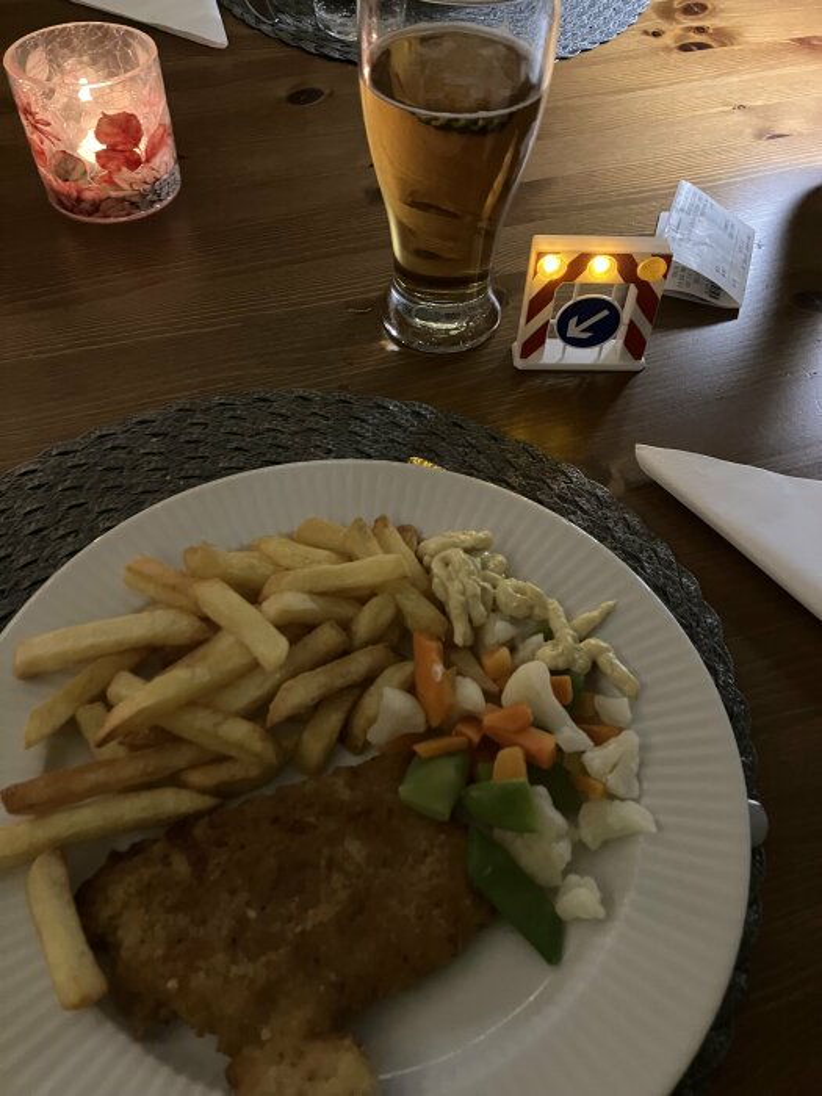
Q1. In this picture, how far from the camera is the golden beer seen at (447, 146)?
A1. 59 centimeters

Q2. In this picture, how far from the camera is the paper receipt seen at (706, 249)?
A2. 70 centimeters

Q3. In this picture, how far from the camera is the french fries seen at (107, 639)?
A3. 52 centimeters

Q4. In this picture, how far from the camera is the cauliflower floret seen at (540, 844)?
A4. 49 centimeters

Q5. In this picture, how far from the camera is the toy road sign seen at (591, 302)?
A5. 64 centimeters

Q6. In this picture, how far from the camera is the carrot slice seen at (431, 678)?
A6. 53 centimeters

